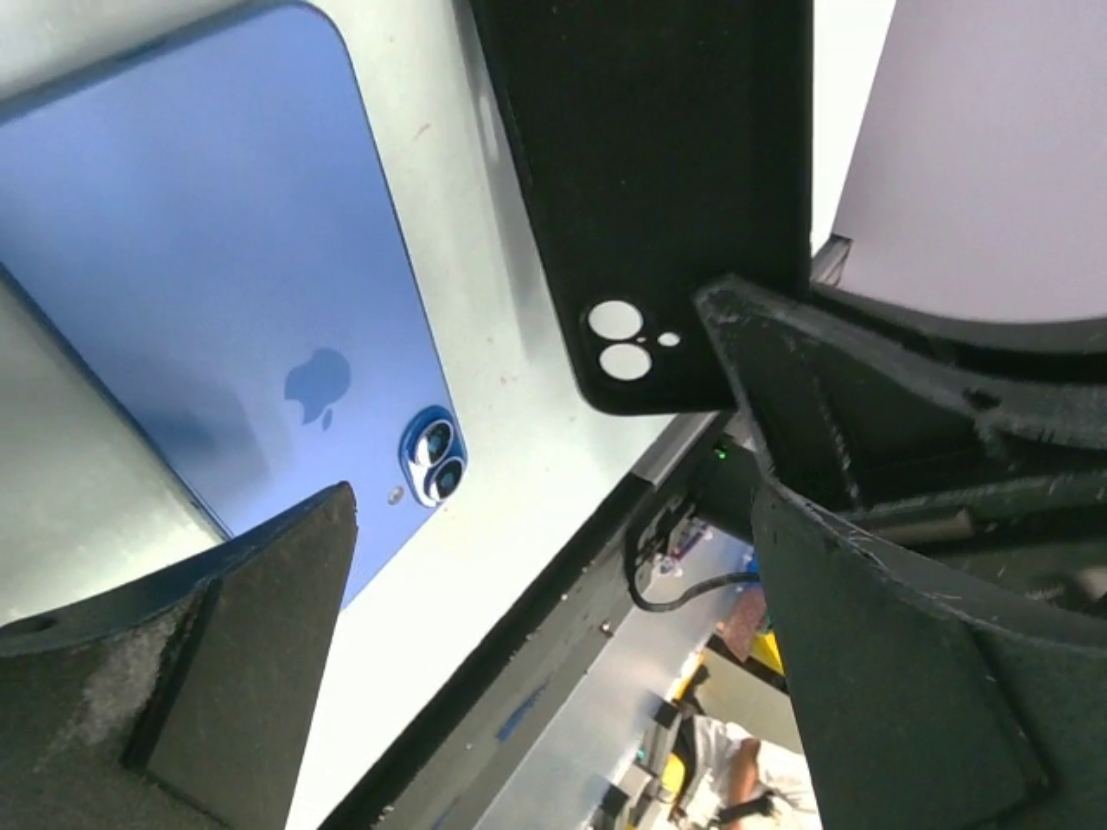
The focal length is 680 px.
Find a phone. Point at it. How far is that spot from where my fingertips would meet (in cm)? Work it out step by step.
Where the fingertips would meet: pixel (551, 500), depth ≈ 14.9 cm
Phone: pixel (201, 234), depth ≈ 12.1 cm
Forward = object depth − fingertip depth = 12.1 − 14.9 = -2.8 cm
Right of the fingertips ≈ -6.3 cm
Down from the fingertips ≈ -5.1 cm
Straight-line distance = √(forward² + right² + down²) = √((-2.8)² + (-6.3)² + (-5.1)²) = 8.6 cm
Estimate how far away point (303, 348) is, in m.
0.150
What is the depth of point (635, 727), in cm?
74.8
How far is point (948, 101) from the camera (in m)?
0.539
